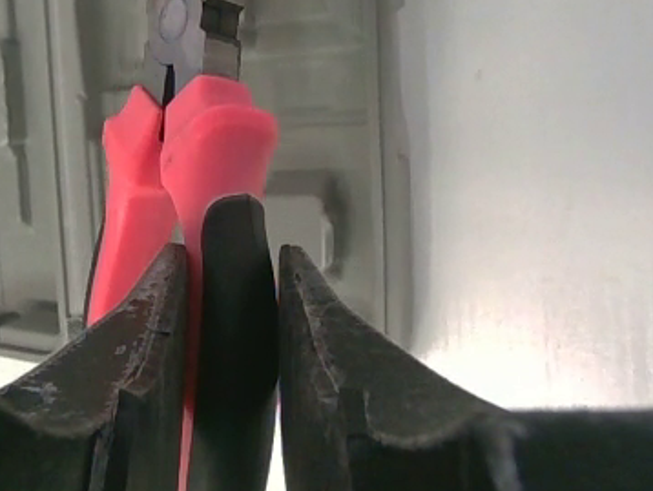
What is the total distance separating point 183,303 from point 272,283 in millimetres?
25

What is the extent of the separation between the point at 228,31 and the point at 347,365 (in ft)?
0.31

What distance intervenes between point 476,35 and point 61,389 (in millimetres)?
176

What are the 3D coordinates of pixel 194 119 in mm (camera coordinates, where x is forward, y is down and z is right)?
(138, -25, -26)

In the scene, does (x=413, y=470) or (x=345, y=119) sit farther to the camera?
(x=345, y=119)

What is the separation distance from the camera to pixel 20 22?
0.27 m

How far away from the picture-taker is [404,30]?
0.728 feet

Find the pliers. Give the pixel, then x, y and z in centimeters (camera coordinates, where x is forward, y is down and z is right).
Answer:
(188, 52), at (15.1, -4.2, -3.0)

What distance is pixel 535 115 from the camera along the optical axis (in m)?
0.21

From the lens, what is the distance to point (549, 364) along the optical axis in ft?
0.74

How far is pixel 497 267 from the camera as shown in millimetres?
227

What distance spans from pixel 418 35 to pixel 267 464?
146mm

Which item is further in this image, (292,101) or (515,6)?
(292,101)

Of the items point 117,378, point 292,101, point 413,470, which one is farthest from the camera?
point 292,101

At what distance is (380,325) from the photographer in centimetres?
23.4

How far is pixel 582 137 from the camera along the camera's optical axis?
0.21 meters

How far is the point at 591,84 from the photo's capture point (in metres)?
0.21

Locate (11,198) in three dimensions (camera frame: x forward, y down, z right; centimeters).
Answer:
(28.1, -1.9, -13.0)
